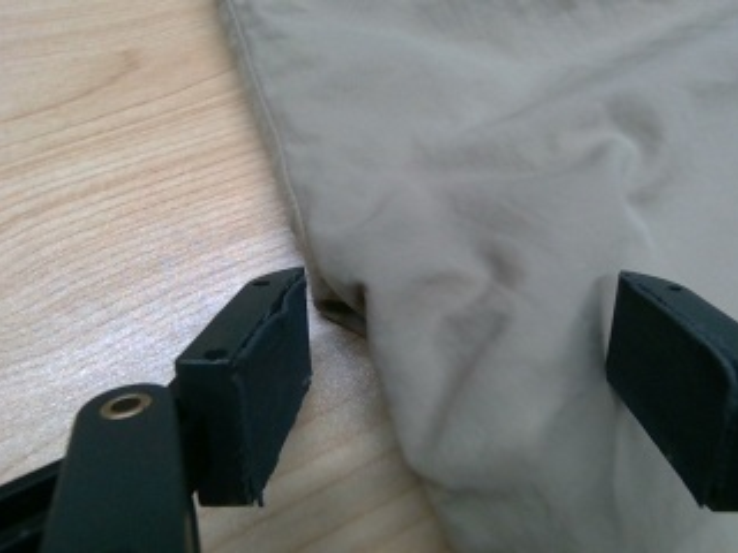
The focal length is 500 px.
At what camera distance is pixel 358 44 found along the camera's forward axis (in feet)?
0.459

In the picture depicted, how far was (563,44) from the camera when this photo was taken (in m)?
0.147

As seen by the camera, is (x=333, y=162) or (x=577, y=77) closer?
(x=333, y=162)

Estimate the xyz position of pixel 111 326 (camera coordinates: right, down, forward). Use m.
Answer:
(-0.056, 0.011, 0.113)

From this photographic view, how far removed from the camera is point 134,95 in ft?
0.459

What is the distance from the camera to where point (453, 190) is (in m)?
0.112

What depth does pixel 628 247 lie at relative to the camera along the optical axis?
0.106 m

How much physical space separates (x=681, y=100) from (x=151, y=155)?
0.480ft

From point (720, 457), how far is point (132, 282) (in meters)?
0.117

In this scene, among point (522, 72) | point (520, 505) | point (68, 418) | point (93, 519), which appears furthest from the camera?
point (522, 72)

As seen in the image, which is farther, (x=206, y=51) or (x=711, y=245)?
(x=206, y=51)

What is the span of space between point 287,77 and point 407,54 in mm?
33

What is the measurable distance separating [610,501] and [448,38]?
12.5 cm

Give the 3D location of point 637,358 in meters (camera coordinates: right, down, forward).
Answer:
(0.047, 0.014, 0.083)

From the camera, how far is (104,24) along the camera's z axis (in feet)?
0.492

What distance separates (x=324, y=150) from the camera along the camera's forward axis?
0.116 metres

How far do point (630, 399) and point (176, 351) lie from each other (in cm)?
9.2

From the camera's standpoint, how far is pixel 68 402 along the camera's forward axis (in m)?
0.106

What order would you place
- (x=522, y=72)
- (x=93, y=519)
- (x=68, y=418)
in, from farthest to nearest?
(x=522, y=72), (x=68, y=418), (x=93, y=519)

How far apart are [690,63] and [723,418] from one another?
0.127m

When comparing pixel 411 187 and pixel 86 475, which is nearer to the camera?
pixel 86 475

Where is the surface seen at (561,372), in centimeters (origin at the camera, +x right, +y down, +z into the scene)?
(3.7, 1.8, 9.2)

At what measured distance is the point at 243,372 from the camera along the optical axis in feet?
0.223
